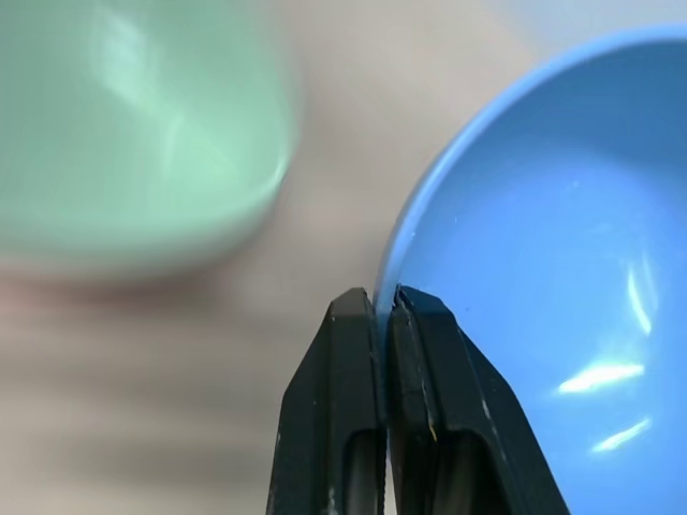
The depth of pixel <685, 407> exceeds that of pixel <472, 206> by 21 mm.
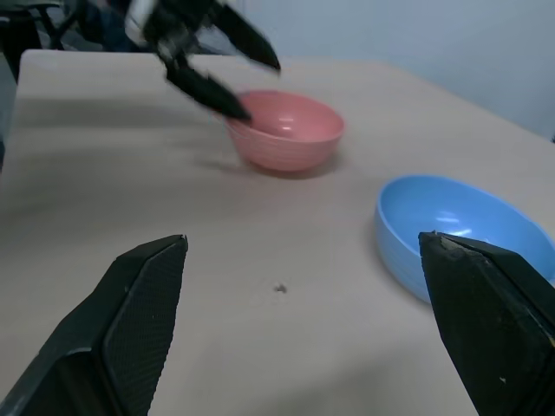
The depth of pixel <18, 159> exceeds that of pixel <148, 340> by 244 mm.
